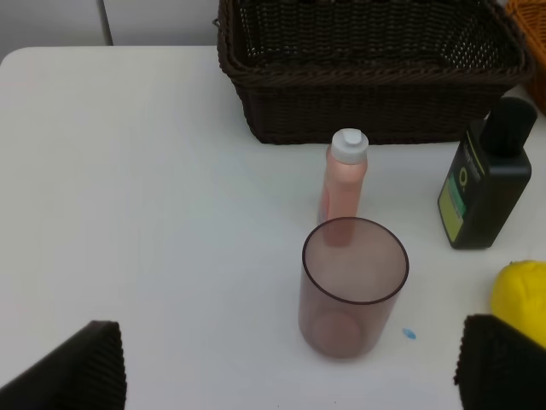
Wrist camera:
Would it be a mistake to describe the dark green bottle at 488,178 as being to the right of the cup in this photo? no
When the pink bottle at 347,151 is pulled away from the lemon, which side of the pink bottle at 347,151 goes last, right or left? right
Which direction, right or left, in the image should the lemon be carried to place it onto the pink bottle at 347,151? left
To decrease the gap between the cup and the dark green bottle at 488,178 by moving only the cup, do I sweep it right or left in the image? right
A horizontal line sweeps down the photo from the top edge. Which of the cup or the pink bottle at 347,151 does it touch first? the pink bottle
